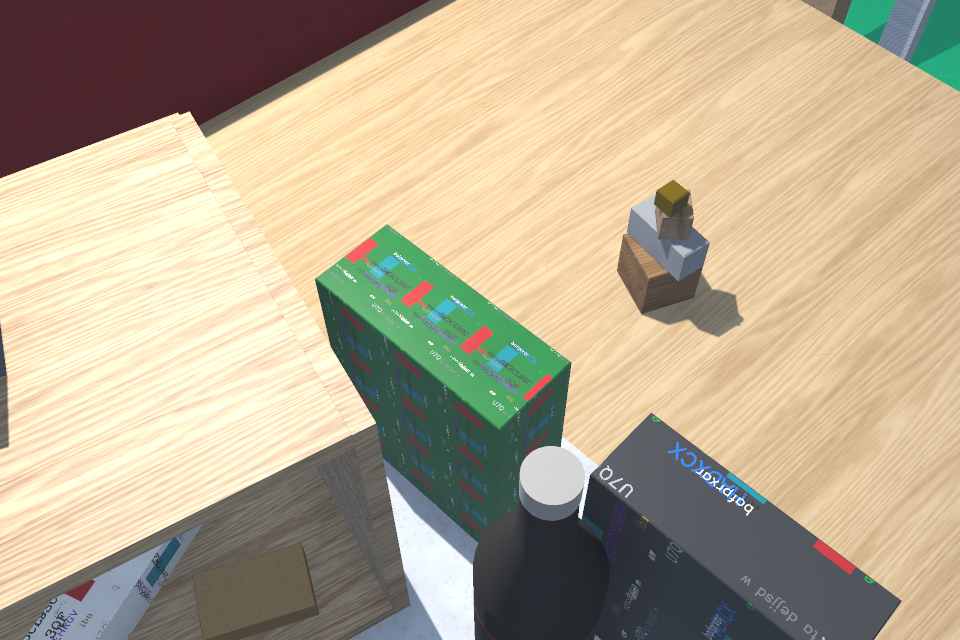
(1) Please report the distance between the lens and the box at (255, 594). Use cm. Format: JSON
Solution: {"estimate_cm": 68.9}
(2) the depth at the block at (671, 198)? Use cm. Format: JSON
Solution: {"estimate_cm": 77.3}
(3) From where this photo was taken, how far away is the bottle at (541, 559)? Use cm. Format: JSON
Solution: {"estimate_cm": 49.0}
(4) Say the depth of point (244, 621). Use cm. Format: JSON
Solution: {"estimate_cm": 67.8}
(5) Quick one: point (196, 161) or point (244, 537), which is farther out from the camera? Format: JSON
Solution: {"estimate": "point (244, 537)"}
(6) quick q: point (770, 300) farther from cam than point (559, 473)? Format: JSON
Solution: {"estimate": true}
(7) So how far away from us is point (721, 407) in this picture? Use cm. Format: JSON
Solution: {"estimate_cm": 81.5}
